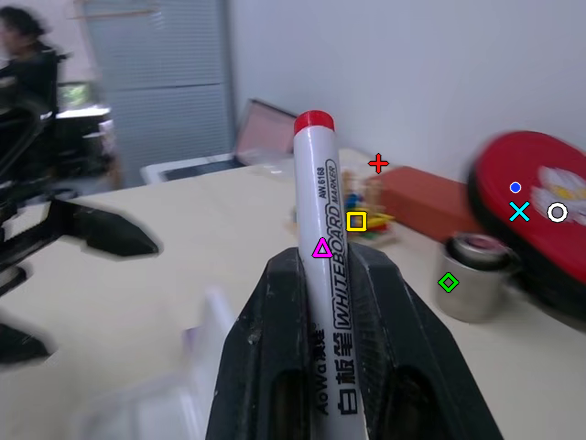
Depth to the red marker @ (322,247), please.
91 mm
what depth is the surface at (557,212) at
446 mm
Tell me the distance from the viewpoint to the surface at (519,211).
434 mm
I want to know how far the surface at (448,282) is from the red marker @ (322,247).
388 mm
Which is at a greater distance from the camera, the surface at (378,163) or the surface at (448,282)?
The surface at (378,163)
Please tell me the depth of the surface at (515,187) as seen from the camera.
451 mm
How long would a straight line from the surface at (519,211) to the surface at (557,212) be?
57 mm
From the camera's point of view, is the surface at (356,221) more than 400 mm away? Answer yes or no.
Yes
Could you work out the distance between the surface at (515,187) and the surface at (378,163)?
462 mm
